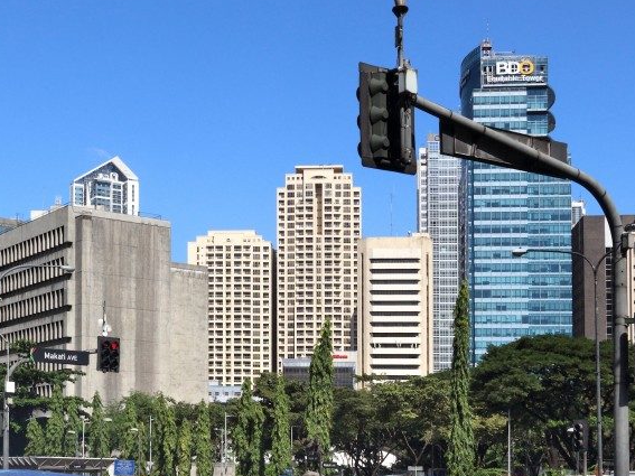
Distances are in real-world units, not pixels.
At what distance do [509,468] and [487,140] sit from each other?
219 ft

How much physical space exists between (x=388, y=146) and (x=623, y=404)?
688cm

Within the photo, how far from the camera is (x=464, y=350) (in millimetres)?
52623

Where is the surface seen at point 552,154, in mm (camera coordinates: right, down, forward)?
(3270, -1164, 17004)

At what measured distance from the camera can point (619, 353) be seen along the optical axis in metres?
18.2

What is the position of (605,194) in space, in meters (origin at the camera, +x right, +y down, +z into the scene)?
(4.07, -0.61, 17.29)

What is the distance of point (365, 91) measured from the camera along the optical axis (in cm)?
1373

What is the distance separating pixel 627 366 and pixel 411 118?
6.50 meters

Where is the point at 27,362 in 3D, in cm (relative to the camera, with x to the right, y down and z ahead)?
(-1187, 508, 4854)

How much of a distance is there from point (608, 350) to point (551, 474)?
8.89m

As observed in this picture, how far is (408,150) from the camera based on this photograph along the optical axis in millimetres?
13649

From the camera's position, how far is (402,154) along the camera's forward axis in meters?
13.6

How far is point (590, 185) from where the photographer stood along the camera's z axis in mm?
17233

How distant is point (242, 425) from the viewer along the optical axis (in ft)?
217

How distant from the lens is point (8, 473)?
15.2 m

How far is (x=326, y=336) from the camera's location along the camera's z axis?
55.9 meters
